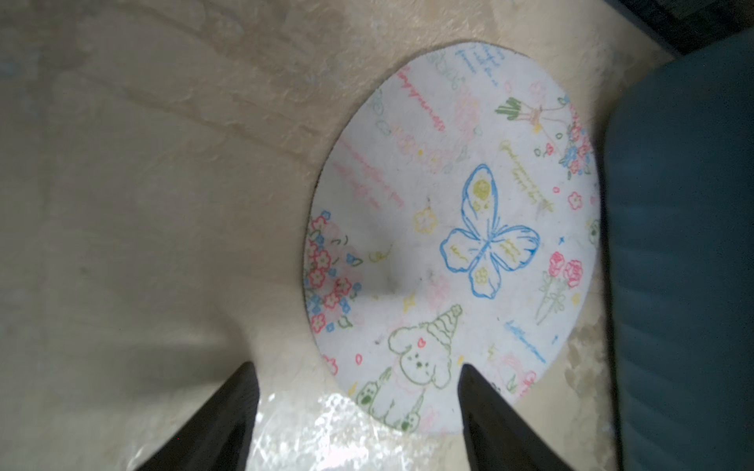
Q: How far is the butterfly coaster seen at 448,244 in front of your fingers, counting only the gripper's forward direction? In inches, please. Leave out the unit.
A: 1.7
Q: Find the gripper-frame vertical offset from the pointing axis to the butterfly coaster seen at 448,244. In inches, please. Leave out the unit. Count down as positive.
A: -1.1
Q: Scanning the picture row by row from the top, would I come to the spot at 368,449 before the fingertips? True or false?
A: False.
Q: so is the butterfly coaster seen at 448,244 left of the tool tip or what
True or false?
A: False.
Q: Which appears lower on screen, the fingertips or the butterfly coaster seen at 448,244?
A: The fingertips.
